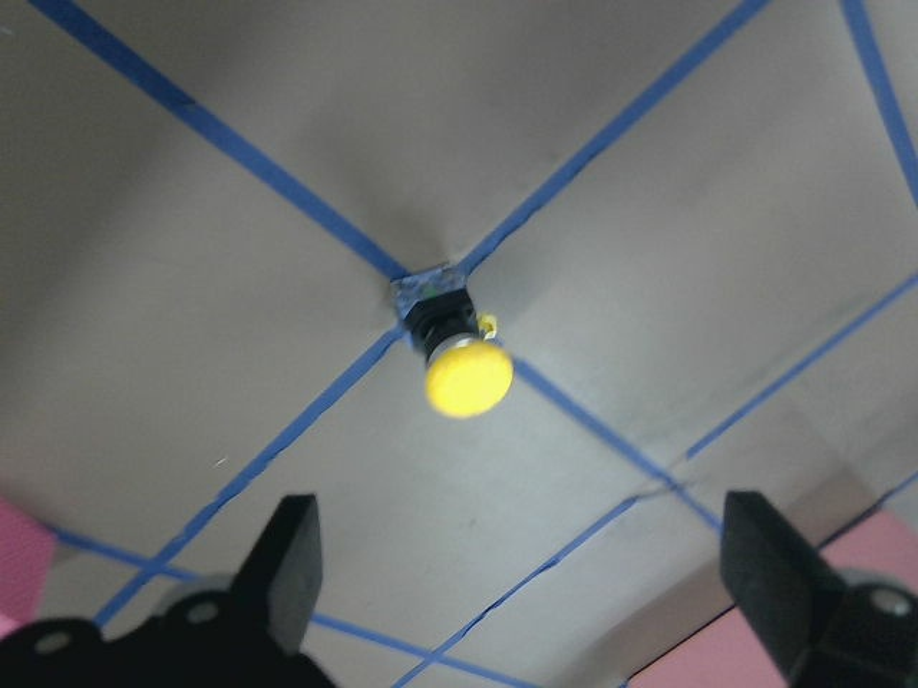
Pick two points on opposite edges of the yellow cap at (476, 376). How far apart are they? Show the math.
Real size: about 3.9 cm
Edges: (427, 393), (512, 365)
Apparent size = sqrt((512 - 427)^2 + (393 - 365)^2) = 89 px
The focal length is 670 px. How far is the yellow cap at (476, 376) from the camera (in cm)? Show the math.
Depth = focal length * real size / apparent size = 670 * 3.9 / 89 = 29.4 cm
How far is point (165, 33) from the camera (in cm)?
23.1
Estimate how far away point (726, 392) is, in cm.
40.3
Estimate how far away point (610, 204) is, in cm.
31.1
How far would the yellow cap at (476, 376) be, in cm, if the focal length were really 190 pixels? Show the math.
Depth = focal length * real size / apparent size = 190 * 3.9 / 89 = 8.3 cm
